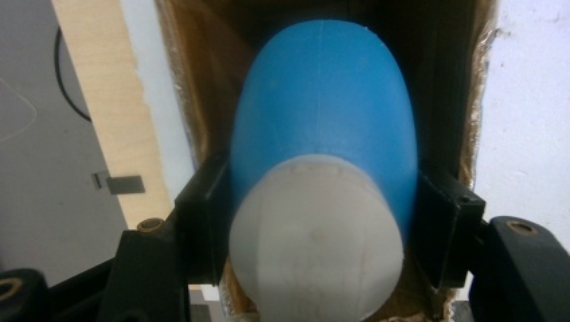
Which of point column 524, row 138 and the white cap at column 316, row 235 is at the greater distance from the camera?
Point column 524, row 138
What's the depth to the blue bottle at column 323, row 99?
0.076 metres
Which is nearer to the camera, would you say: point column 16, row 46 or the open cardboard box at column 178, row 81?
The open cardboard box at column 178, row 81
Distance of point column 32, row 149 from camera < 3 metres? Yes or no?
Yes
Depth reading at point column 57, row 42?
0.912 metres
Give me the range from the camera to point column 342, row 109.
0.075 metres
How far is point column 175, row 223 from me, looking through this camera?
0.070 metres
